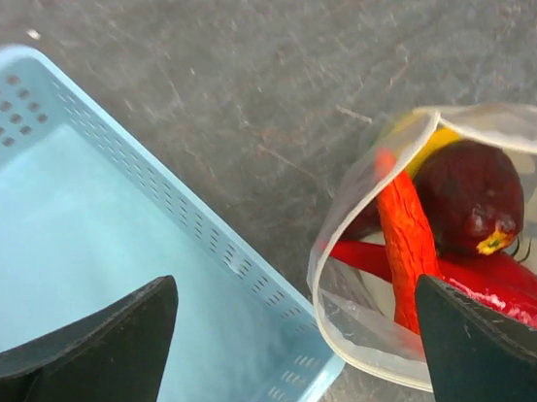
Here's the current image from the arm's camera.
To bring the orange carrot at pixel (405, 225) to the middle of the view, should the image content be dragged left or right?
left
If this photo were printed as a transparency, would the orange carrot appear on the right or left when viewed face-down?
left
